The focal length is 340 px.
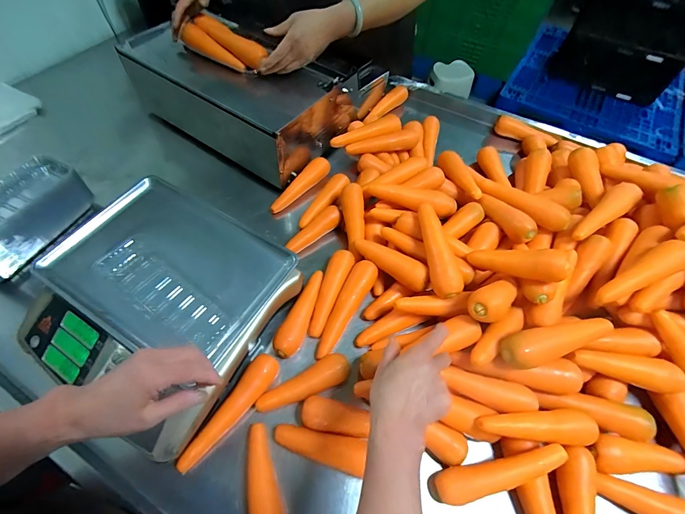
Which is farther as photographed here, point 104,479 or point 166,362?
point 104,479

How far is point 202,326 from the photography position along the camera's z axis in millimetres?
474

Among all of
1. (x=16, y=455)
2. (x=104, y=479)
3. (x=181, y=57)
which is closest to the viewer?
(x=16, y=455)

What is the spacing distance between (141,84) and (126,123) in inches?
8.67

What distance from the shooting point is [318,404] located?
1.647 feet

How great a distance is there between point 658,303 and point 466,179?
1.259ft

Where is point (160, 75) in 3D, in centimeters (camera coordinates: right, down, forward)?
(-38.4, -38.3, 68.8)

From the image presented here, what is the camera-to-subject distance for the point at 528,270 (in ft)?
1.74

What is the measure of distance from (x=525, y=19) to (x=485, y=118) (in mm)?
1733

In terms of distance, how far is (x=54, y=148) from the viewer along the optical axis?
2.596 ft

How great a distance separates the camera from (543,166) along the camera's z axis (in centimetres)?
77.9

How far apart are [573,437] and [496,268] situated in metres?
0.25

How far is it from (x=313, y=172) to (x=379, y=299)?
335 millimetres

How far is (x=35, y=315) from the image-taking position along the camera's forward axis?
504mm

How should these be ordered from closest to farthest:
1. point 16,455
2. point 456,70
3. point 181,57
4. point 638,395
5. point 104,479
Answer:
point 16,455, point 104,479, point 638,395, point 181,57, point 456,70

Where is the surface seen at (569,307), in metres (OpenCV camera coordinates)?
(0.394, 0.089, 0.614)

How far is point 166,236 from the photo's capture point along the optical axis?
1.779ft

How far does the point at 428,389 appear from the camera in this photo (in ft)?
1.26

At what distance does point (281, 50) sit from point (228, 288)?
47.2cm

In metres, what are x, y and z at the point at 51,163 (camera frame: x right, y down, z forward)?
(-0.553, -0.176, 0.611)

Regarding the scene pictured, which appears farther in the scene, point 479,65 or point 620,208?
point 479,65

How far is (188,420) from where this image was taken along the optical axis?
445 millimetres
